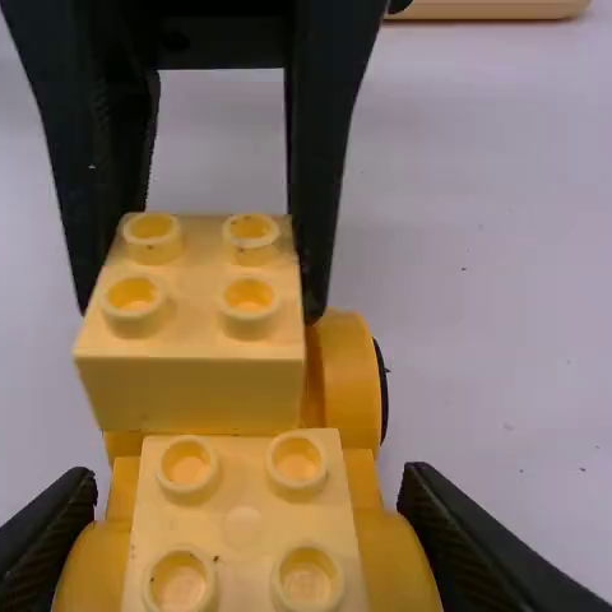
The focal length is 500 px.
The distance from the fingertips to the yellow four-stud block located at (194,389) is 0.03 m.
